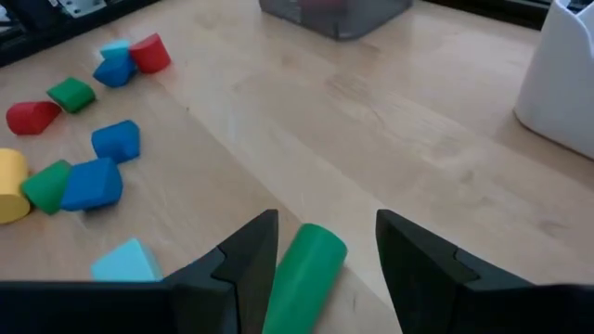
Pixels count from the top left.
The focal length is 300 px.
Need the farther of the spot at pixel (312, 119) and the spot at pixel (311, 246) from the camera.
spot at pixel (312, 119)

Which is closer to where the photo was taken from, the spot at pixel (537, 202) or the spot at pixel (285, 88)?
spot at pixel (537, 202)

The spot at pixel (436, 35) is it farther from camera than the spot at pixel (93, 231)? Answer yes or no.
yes

